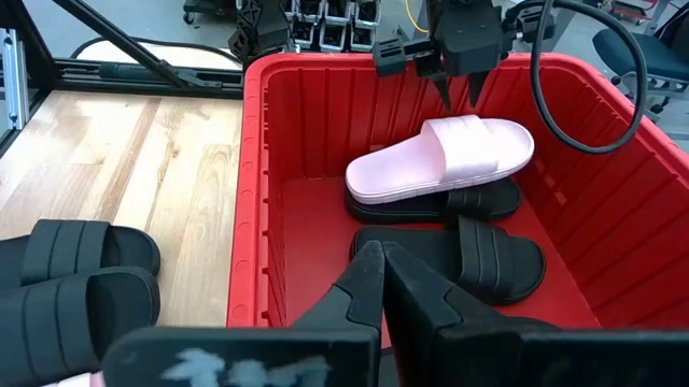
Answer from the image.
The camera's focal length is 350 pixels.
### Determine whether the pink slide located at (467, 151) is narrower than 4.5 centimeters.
No.

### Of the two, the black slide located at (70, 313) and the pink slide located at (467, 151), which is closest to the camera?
The black slide.

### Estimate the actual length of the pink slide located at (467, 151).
25.4 centimeters.

